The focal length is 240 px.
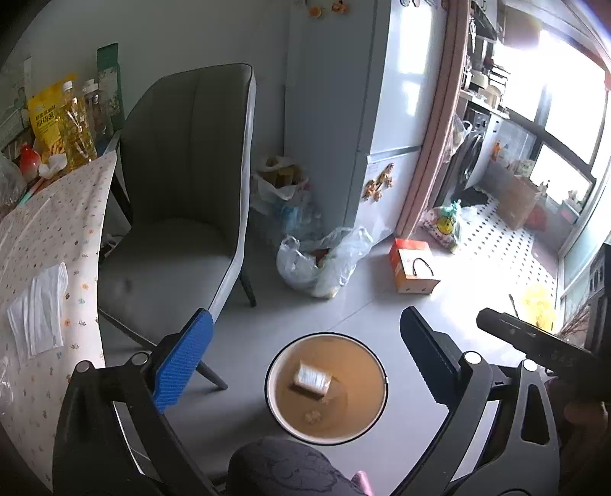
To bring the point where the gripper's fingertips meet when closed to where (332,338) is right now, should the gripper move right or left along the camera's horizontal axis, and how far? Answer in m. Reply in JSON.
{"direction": "right", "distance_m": 0.058}

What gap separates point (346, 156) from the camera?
0.837 meters

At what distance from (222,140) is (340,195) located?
580 millimetres

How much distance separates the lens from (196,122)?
0.518 m

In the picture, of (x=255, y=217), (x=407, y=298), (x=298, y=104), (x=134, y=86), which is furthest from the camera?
(x=255, y=217)

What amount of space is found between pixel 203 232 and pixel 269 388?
0.456 metres

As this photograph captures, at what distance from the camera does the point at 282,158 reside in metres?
1.108

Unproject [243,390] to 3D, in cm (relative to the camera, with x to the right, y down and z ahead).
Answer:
(-22.0, 52.5, 70.2)

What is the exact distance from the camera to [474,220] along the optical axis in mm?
1554

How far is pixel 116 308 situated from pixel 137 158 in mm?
432

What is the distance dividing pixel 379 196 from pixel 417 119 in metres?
0.378

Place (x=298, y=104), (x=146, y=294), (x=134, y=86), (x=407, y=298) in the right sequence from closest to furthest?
(x=146, y=294)
(x=134, y=86)
(x=298, y=104)
(x=407, y=298)

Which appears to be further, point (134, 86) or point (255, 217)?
point (255, 217)

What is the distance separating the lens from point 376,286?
3.520ft

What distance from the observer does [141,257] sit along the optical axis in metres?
0.541

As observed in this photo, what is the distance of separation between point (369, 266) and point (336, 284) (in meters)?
0.364

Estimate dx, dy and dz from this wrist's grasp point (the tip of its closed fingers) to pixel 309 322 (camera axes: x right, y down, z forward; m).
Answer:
(0.016, 0.286, 0.793)

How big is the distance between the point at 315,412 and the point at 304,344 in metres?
0.241

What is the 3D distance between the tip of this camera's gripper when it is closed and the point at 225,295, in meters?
0.452

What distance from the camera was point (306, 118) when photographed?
2.995 ft

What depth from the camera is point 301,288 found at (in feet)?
3.215

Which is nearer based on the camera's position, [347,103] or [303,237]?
[347,103]

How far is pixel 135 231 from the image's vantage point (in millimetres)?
610

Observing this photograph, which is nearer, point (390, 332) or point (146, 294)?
point (146, 294)

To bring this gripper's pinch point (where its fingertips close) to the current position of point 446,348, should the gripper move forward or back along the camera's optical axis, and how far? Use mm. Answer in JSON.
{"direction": "back", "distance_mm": 59}

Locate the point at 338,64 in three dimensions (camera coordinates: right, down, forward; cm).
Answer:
(11.5, -63.2, 64.2)

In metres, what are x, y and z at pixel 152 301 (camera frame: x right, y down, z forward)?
(-0.356, 0.135, 0.452)
